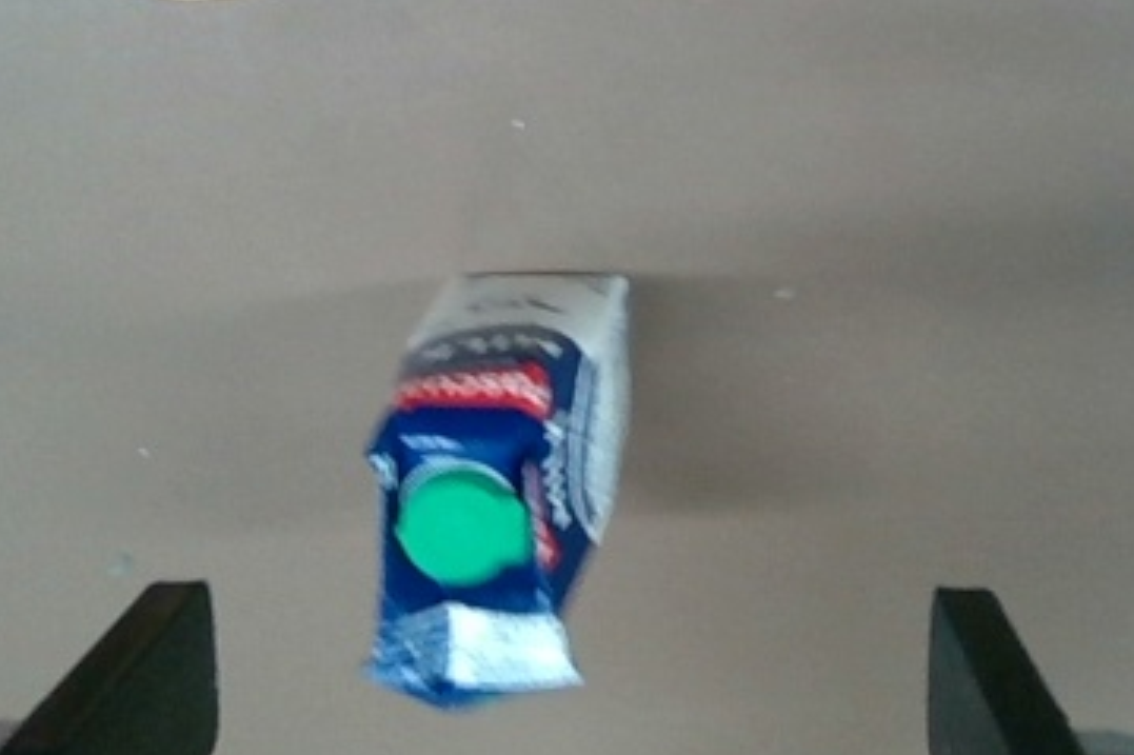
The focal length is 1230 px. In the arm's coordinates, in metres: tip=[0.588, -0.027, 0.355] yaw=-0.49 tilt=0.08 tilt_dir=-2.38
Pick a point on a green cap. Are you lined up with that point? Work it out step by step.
Green cap: at (465, 525)
Going straight down, the gripper lands at: (644, 211)
Gap right in the image ≈ -0.046 m
Gap up in the image ≈ -0.055 m
Image right, in the arm's axes = (cos(yaw), sin(yaw)) = (cos(-0.49), sin(-0.49)) = (0.882, -0.471)
Image up, in the arm's axes = (-sin(yaw), cos(yaw)) = (0.471, 0.882)
Move = gap right · image right + gap up · image up = -0.046 · (0.882, -0.471) + (-0.055) · (0.471, 0.882) = (-0.066, -0.027) m
Goal = tip + move = (0.588, -0.027) + (-0.066, -0.027) = (0.522, -0.054) m
Length of the move = √((-0.066)² + (-0.027)²) = 0.071 m
Lined up (within 0.02 m)? 0.071 ≥ 0.02, so no
